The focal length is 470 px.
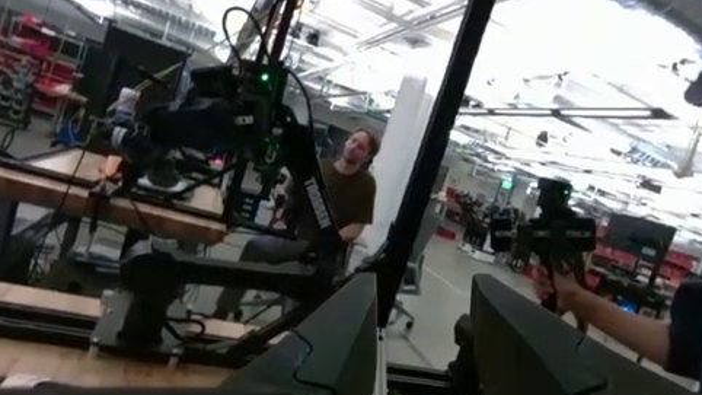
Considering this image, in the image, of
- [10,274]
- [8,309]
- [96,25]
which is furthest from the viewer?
[96,25]

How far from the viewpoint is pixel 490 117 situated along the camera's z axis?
16.325ft

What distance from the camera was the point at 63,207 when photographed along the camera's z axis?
1618mm

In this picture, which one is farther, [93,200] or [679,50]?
[679,50]

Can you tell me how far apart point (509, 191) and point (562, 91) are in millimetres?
1150

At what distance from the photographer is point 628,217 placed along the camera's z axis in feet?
12.295

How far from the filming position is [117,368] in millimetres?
674

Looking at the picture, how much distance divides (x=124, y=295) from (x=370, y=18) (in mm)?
4555

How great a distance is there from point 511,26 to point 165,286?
13.628 feet

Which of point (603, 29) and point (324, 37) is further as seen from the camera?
point (324, 37)

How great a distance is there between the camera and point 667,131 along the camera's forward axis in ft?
13.562

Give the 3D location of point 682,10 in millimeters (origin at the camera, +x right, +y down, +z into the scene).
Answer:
(1940, -1094, 2637)

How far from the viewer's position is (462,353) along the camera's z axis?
0.915m

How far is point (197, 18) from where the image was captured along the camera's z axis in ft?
15.751

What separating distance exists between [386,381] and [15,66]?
5334 mm

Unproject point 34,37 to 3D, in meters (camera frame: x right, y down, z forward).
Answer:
(-3.002, -1.520, 4.772)

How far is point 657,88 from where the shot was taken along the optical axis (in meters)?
3.939

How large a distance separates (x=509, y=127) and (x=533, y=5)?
151.0 centimetres

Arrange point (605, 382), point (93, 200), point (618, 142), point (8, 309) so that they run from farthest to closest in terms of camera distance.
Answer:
1. point (618, 142)
2. point (93, 200)
3. point (8, 309)
4. point (605, 382)

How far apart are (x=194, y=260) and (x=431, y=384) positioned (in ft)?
1.605

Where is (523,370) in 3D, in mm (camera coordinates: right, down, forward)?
(30, 30, 77)

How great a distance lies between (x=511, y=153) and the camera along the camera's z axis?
16.177 ft

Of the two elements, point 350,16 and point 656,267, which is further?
point 350,16
